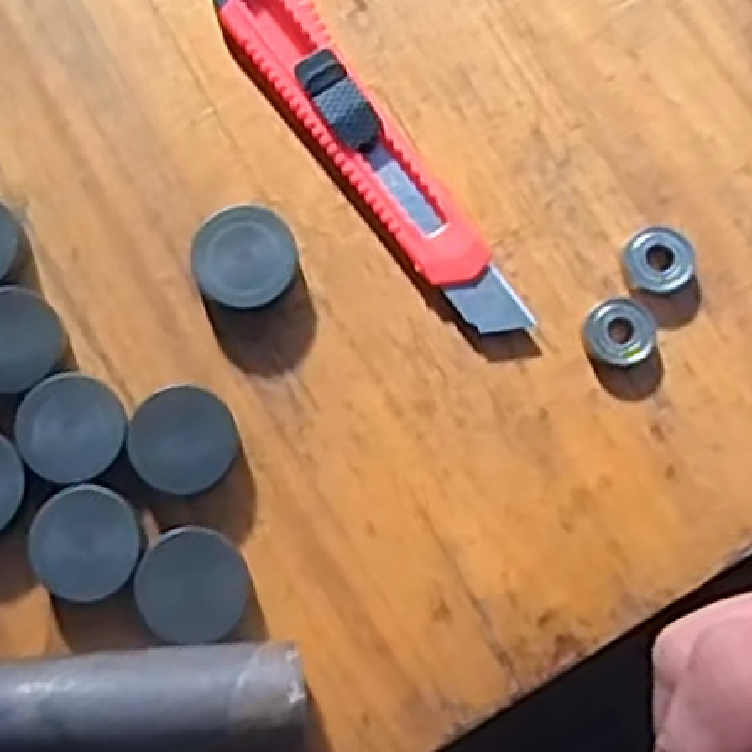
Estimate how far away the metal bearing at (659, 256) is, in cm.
35.1
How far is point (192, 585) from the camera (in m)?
0.322
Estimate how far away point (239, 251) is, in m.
0.344
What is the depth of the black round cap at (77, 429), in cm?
34.1
